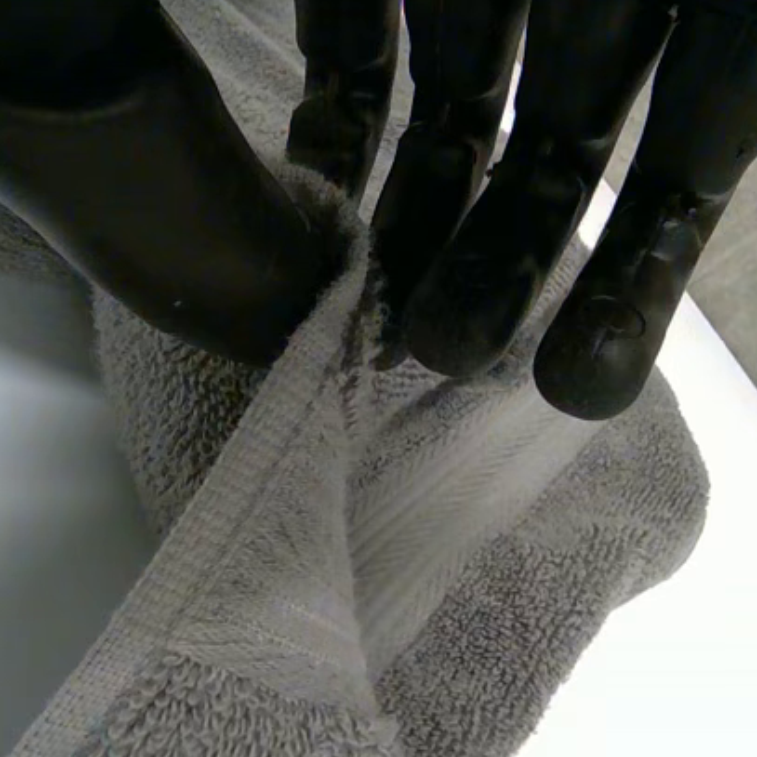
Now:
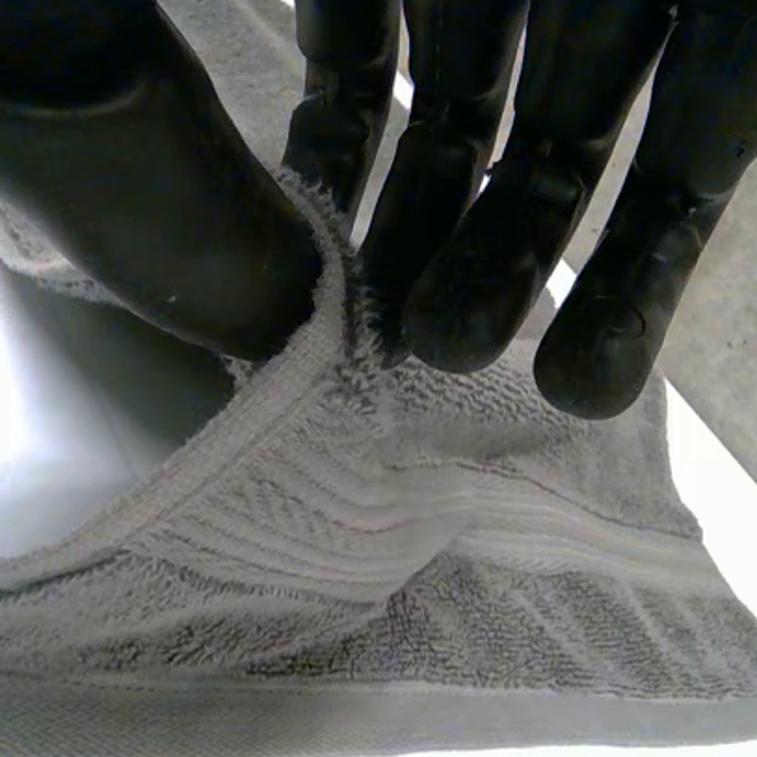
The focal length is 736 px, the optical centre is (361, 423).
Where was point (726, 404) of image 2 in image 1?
out of view
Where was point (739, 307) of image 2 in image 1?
out of view
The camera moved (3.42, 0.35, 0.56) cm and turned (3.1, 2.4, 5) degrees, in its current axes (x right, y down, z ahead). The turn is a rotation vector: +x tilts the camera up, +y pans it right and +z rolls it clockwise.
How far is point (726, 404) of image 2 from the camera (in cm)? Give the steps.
Same point in image 1: out of view, so can't triangulate
Depth by eye ≈ 60.7 cm
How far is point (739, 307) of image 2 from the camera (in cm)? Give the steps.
Same point in image 1: out of view, so can't triangulate
Depth by eye ≈ 59.5 cm
